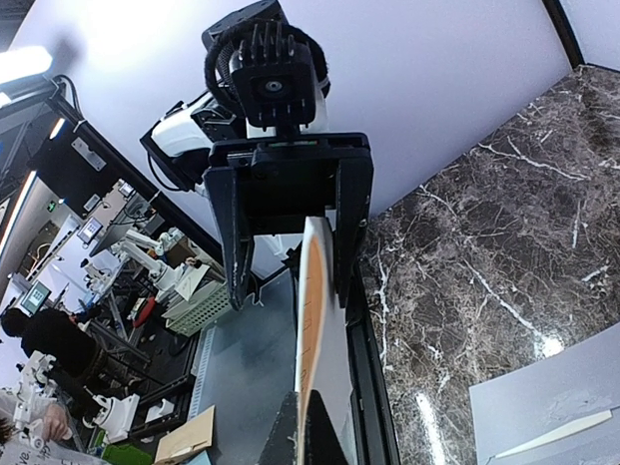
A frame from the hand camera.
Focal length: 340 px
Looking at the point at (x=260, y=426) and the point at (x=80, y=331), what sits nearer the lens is the point at (x=260, y=426).
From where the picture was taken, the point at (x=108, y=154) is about 0.677 meters away.
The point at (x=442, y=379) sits 0.387 meters from the camera.
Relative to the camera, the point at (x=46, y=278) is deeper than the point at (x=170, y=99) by 2.208 meters.
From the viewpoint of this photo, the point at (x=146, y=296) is 3.176 meters away.
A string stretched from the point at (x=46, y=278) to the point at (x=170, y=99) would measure 3.412 meters.
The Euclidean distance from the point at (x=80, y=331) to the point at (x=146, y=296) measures 1.016 meters.
